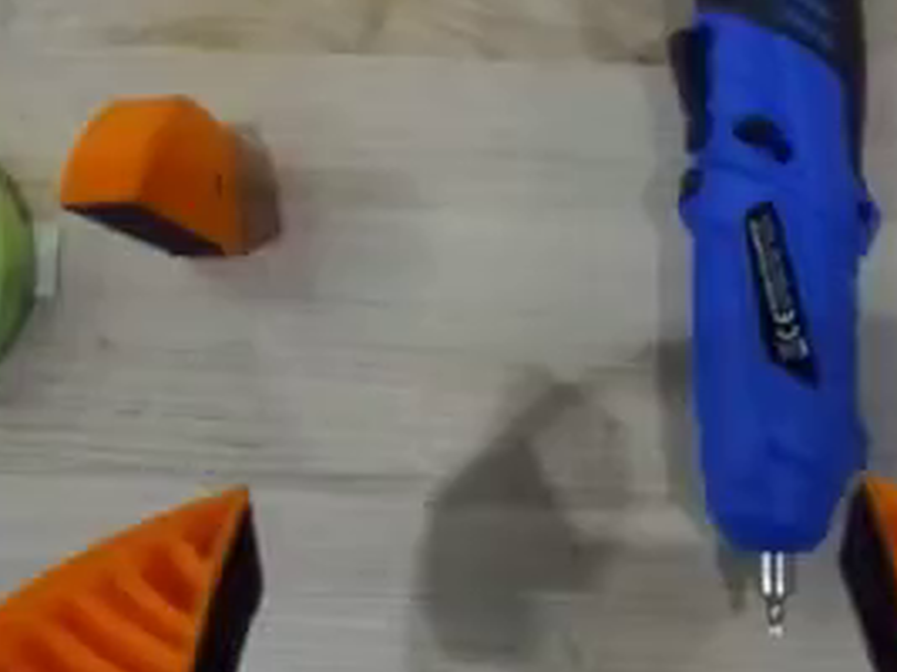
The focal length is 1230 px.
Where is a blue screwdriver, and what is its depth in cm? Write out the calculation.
Pixel: (767, 52)
Endpoints: (693, 259), (871, 246)
Apparent span = sqrt((871 - 693)^2 + (259 - 246)^2) = 178 px
Physical span: about 5.0 cm
Depth = focal length * physical span / apparent span = 1230 * 5.0 / 178 = 34.6 cm
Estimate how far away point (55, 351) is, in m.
0.391
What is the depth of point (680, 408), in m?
0.379
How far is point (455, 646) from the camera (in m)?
0.385
